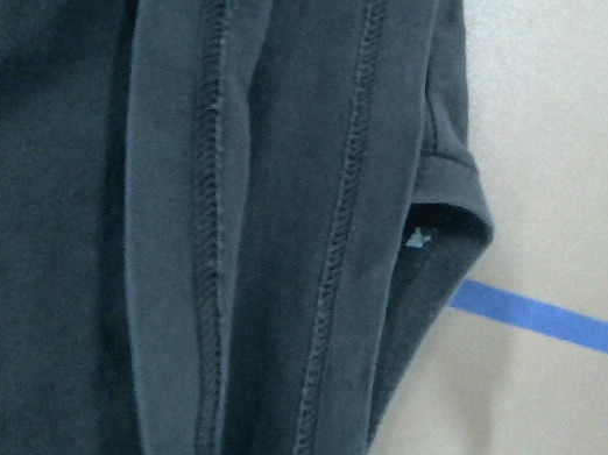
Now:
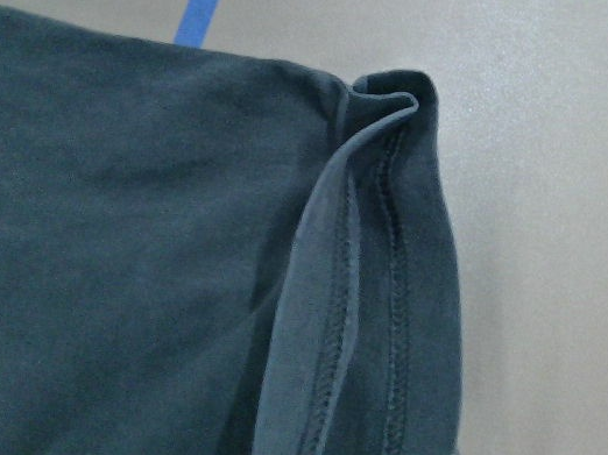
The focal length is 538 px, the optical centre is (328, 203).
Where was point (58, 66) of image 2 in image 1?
out of view
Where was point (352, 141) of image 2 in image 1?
out of view
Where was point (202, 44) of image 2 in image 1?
out of view
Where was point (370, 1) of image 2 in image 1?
out of view
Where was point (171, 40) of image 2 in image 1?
out of view
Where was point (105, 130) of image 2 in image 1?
out of view
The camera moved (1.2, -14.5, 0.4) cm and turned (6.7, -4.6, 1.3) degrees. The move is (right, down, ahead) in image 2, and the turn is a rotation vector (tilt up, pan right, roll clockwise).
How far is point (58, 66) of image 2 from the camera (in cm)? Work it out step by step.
Same point in image 1: out of view, so can't triangulate
Depth by eye ≈ 17.8 cm
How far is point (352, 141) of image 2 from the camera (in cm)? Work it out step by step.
Same point in image 1: out of view, so can't triangulate
Depth by eye ≈ 17.2 cm
